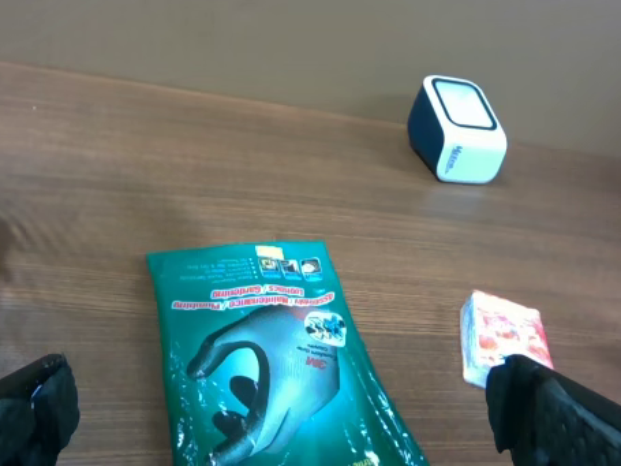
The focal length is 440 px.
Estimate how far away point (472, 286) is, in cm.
38.9
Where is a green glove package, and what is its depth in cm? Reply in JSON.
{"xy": [277, 399], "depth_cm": 24.4}
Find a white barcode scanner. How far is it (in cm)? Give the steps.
Position in the image: (456, 131)
Edges: (408, 124), (505, 135)
Size in pixels = √((505 − 408)² + (135 − 124)²) = 98 px
Actual size ≈ 11.9 cm
Depth = focal length × actual size / size in pixels = 440 × 11.9 / 98 = 53.4 cm
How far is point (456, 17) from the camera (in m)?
0.563
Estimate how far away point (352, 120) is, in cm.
61.9
